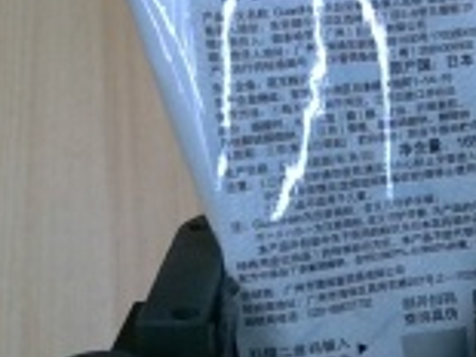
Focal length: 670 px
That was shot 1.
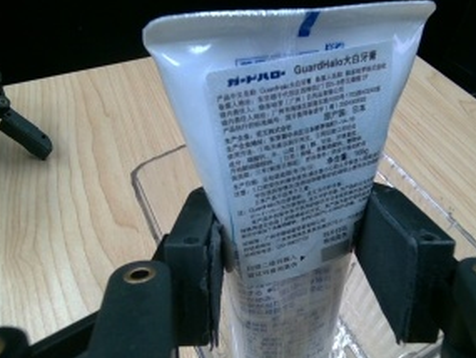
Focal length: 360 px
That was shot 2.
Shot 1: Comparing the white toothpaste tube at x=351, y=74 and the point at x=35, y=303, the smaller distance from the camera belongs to the white toothpaste tube at x=351, y=74.
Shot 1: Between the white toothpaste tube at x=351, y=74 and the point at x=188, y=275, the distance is 3 cm.
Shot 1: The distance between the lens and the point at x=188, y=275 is 8 cm.
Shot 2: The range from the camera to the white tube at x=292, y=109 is 7 cm.
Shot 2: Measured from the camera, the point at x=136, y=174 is 14 cm away.
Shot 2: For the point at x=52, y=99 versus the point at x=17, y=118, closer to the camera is the point at x=17, y=118.
